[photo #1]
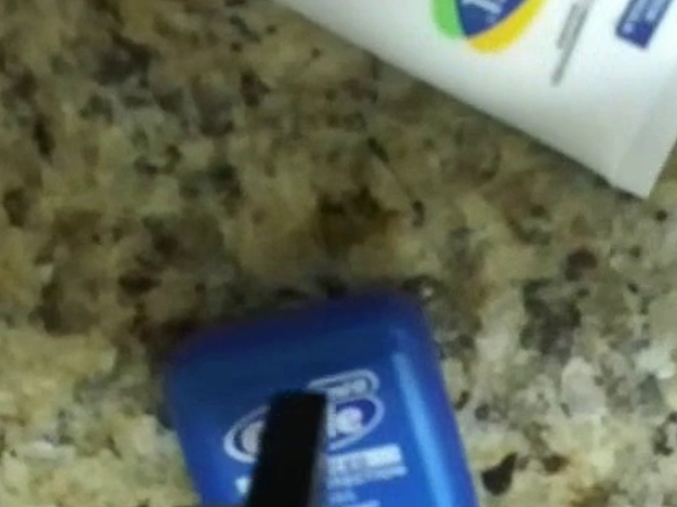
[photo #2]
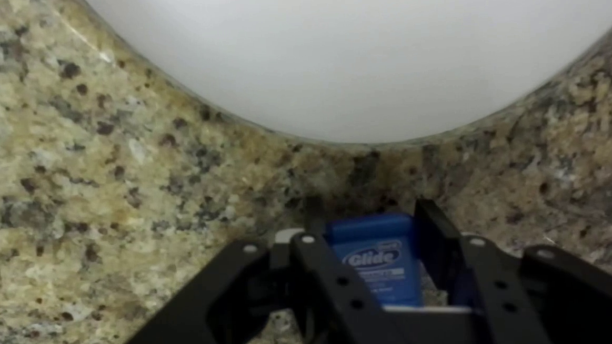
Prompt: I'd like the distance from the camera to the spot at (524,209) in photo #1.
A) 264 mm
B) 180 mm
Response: B

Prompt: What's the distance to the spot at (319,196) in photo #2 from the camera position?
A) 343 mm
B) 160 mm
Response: B

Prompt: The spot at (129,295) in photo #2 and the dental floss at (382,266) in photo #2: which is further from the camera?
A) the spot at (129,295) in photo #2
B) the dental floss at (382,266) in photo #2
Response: A

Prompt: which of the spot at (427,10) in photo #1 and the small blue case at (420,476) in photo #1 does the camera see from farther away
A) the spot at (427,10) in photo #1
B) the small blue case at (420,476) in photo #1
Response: B

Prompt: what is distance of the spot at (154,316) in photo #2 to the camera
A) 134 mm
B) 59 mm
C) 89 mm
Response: C

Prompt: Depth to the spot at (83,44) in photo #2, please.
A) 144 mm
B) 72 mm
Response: A

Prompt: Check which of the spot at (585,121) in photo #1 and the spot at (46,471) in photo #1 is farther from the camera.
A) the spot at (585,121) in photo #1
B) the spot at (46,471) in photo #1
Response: B

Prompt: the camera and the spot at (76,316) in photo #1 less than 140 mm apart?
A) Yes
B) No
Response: B

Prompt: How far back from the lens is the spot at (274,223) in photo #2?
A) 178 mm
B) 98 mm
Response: A

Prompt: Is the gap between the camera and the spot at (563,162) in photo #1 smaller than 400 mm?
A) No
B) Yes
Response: B

